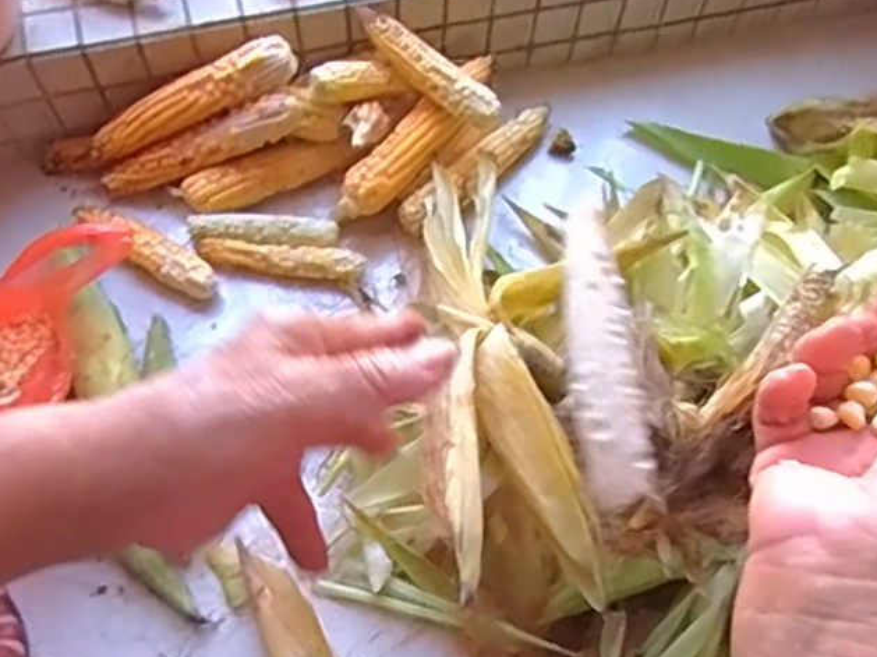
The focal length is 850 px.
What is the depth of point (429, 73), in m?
0.795
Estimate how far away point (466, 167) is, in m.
0.853
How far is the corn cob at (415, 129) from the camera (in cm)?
84.4
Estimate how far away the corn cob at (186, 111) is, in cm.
82.3
